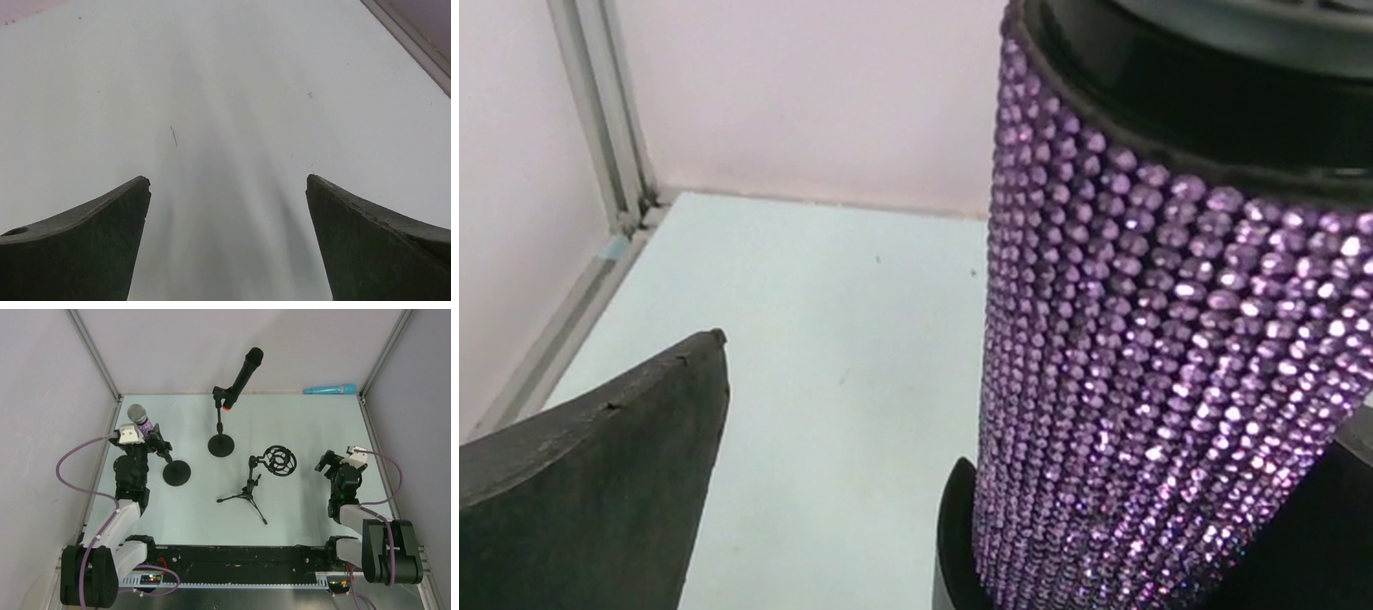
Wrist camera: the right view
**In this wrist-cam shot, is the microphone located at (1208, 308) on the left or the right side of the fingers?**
right

